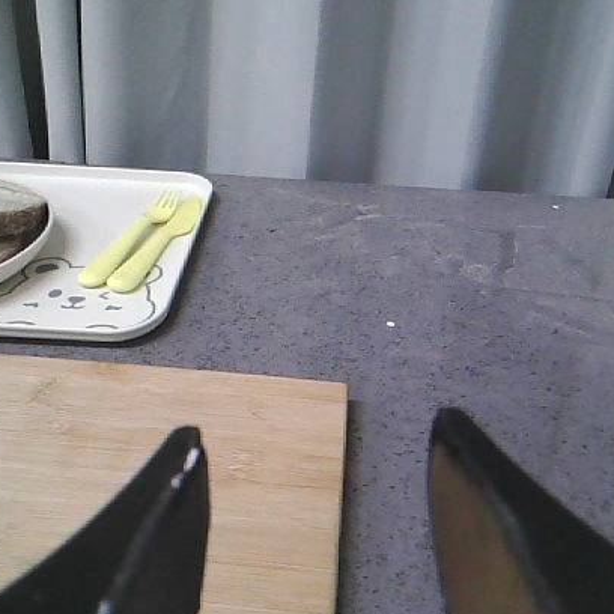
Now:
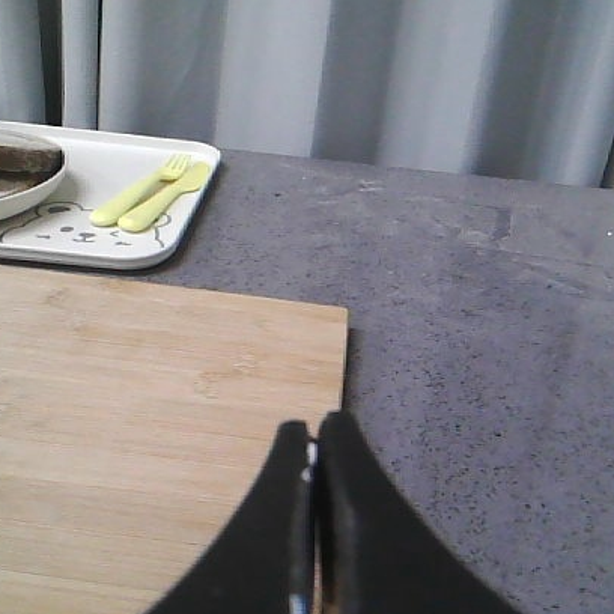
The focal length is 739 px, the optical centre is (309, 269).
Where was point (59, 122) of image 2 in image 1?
[46, 153]
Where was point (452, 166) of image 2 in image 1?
[452, 180]
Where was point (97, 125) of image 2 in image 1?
[85, 155]
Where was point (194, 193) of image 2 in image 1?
[186, 236]
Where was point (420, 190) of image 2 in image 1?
[420, 213]
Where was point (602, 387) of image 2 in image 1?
[613, 460]
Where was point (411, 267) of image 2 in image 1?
[412, 315]
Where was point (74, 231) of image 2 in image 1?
[62, 295]
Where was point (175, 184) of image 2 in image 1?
[166, 227]
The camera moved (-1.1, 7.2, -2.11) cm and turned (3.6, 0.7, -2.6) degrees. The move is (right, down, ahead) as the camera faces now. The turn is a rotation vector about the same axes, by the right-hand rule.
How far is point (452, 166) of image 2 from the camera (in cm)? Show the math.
Same point in image 1: (452, 180)
Lens distortion: small
With the camera's turn undone = (452, 180) rotated by (-3.6, -0.7, 2.6) degrees = (445, 233)
Parallax in y = 233 - 166 = 67 px
Pixels from centre = 233 - 269 = -36 px
Depth = (focal length × move down - pixels from centre × move ahead) / parallax = (739 × 7.2 - (-36) × (-2.11)) / 67 = (5320.8 - 75.96) / 67 = 5244.84 / 67 = 78.3 cm
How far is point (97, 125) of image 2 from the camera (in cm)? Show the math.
Same point in image 1: (85, 155)
Lens distortion: small
With the camera's turn undone = (85, 155) rotated by (-3.6, -0.7, 2.6) degrees = (81, 192)
Parallax in y = 192 - 125 = 67 px
Pixels from centre = 192 - 269 = -77 px
Depth = (focal length × move down - pixels from centre × move ahead) / parallax = (739 × 7.2 - (-77) × (-2.11)) / 67 = (5320.8 - 162.47) / 67 = 5158.33 / 67 = 77.0 cm
